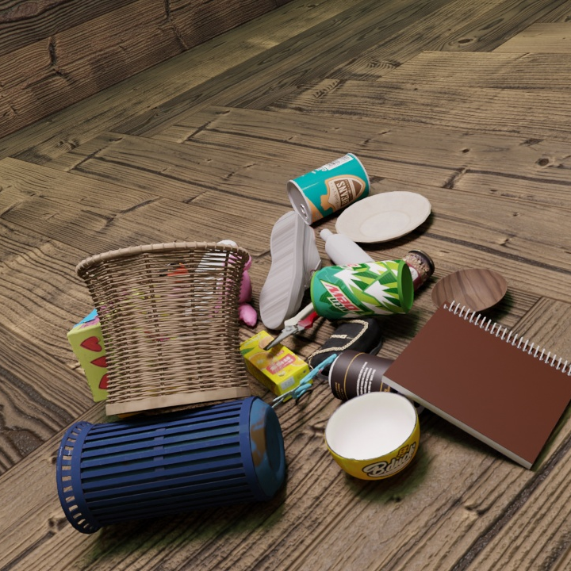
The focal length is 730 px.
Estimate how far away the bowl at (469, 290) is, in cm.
113.8
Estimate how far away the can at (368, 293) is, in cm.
112.1
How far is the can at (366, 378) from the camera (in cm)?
99.2
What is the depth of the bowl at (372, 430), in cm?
90.4
